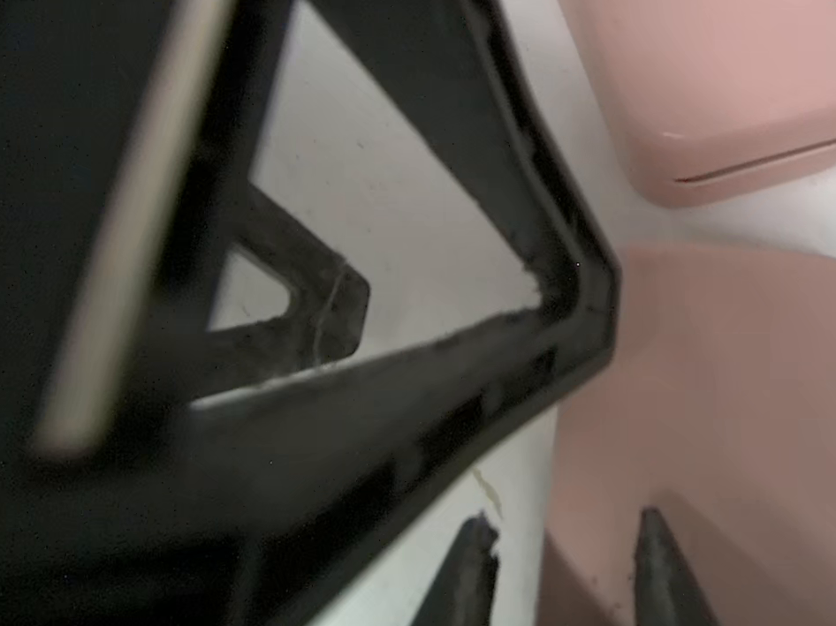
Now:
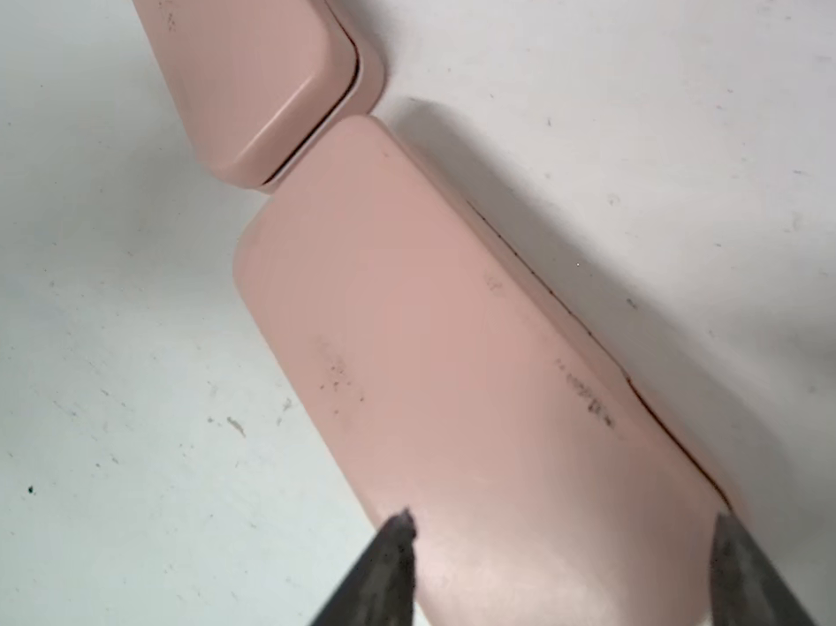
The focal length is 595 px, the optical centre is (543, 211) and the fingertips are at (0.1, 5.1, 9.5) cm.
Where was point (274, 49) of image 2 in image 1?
[791, 41]
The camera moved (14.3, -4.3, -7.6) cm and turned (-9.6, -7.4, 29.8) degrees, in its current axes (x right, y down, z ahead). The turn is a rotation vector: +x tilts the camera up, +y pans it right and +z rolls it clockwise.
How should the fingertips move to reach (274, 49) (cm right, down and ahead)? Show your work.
Match in image 1: (791, 41)
Lens distortion: small
Without the rotation = (791, 41) rotated by (9.6, 7.4, -29.8) degrees = (744, -223)
Parallax in x = 744 − 274 = 470 px
Pixels from centre = 744 − 543 = 201 px
Depth = (focal length × move right − pixels from centre × move ahead) ÷ parallax = (595 × 14.3 − 201 × (-7.6)) ÷ 470 = (8508.5 − (-1527.6)) ÷ 470 = 10036.1 ÷ 470 = 21.4 cm
Right of the camera ≈ -9.7 cm
Down from the camera ≈ -5.4 cm
From the fingertips = (right, down, depth) − fingertips = (-9.7, -5.4, 21.4) − (0.1, 5.1, 9.5) = (-9.8, -10.5, 11.9) cm
Between the fingers? no
